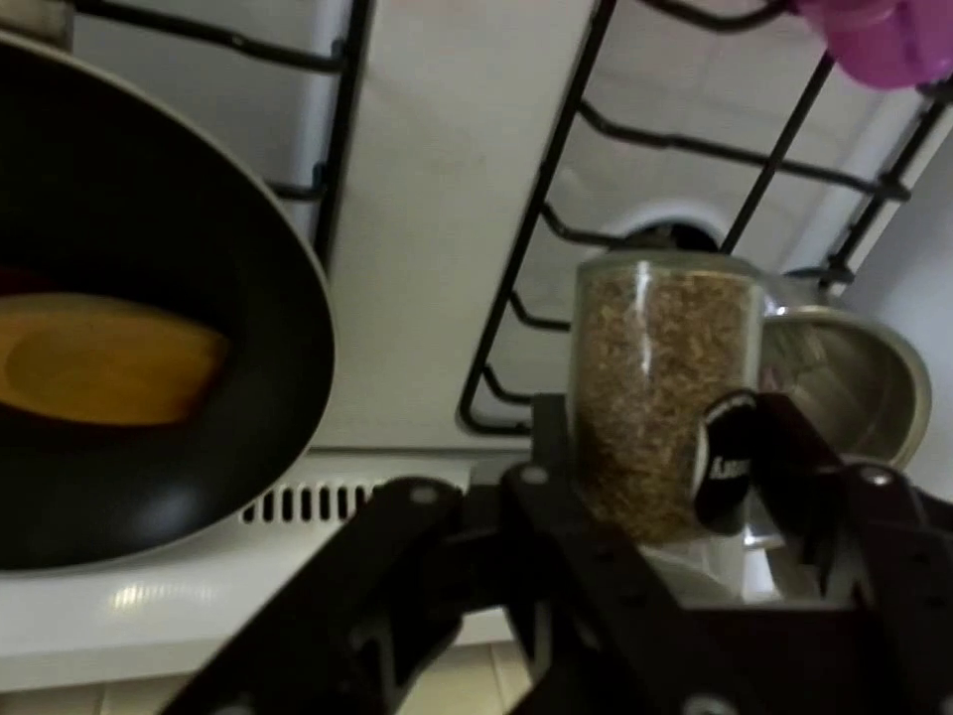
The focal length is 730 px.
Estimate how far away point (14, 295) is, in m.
0.298
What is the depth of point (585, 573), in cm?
9.2
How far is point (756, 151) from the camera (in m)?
0.414
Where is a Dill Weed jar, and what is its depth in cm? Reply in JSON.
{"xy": [670, 304], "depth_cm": 14.7}
